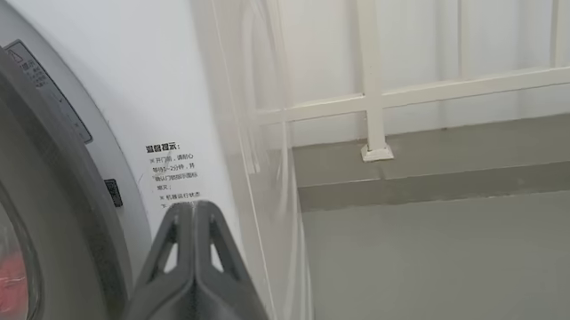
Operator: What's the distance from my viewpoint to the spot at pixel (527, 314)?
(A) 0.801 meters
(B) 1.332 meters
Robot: A
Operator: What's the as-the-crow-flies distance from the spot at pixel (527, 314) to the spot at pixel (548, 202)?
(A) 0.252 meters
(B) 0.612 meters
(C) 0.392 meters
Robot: C
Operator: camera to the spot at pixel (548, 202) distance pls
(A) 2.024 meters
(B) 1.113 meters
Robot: B
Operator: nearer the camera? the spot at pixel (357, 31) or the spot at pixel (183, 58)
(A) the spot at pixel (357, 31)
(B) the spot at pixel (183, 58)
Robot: B
